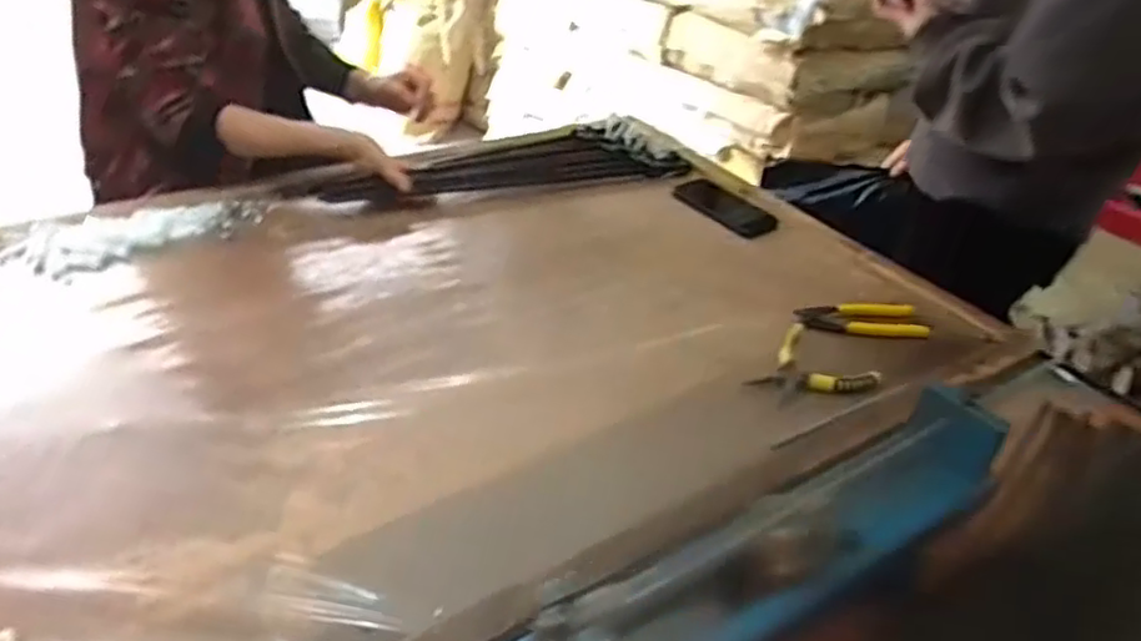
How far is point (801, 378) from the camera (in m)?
0.850
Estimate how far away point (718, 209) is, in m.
1.213
